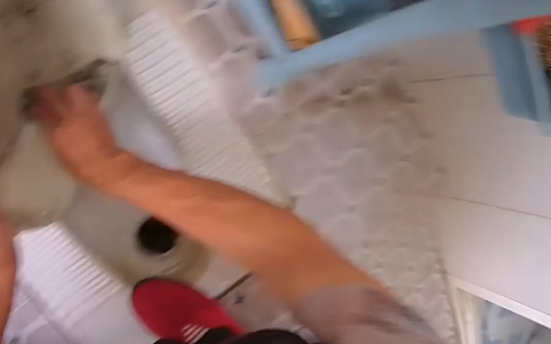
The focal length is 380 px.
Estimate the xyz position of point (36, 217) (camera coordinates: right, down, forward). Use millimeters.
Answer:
(-279, 53, 381)

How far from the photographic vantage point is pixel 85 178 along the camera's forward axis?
0.392 metres

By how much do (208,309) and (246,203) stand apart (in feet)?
0.694

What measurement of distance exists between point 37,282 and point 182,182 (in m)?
0.258

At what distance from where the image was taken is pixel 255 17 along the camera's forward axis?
482mm

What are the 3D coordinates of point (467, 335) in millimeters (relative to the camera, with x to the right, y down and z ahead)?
(582, 450, 925)

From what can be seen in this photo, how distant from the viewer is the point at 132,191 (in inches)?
15.06

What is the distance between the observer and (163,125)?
0.486 m

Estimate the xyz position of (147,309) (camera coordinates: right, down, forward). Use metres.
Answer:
(-0.165, 0.184, 0.461)

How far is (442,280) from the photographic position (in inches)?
34.31

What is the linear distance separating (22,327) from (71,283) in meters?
0.100

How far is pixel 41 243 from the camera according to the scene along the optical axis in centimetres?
41.9

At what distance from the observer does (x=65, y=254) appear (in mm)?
433

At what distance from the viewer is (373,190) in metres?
0.635

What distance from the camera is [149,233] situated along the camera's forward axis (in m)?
0.606
